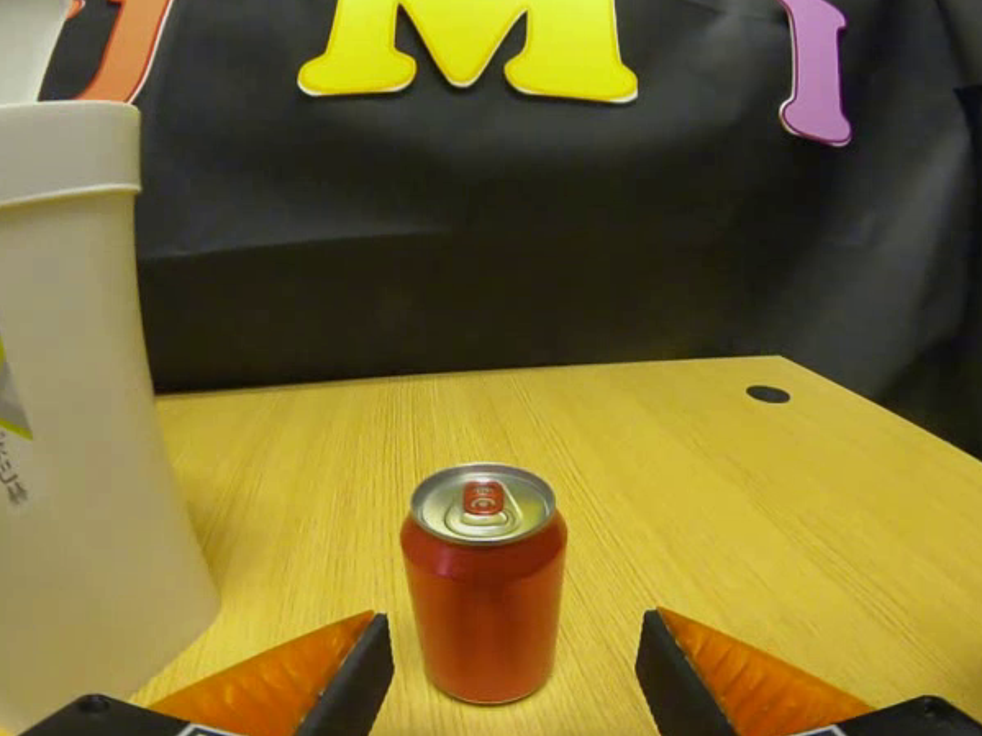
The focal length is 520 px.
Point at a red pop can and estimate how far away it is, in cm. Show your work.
Position in the image: (484, 530)
Endpoints: (410, 584), (561, 584)
Span in pixels = 561 − 410 = 151 px
True span ≈ 5.3 cm
Depth = focal length × true span ÷ span in pixels = 520 × 5.3 ÷ 151 = 18.3 cm
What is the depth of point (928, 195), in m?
0.561
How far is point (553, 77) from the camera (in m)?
0.419
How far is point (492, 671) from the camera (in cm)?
18.2
